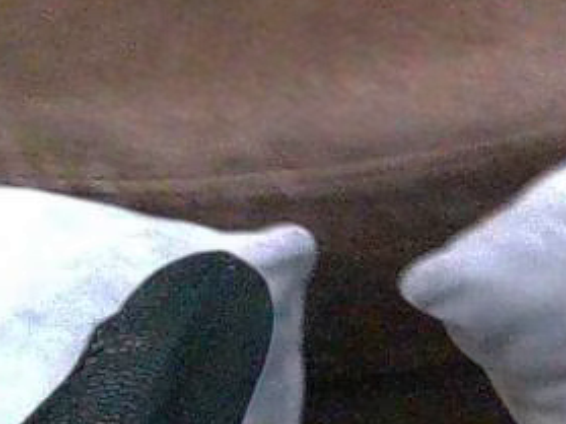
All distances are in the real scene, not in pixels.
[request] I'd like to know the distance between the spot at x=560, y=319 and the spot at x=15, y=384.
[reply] The distance is about 195 mm.
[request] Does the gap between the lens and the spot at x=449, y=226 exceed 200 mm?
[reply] yes
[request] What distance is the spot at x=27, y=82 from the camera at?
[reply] About 416 mm from the camera.
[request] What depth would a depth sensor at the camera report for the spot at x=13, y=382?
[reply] Somewhere near 313 mm.
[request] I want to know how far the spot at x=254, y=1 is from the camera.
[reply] The spot at x=254, y=1 sits about 393 mm away.
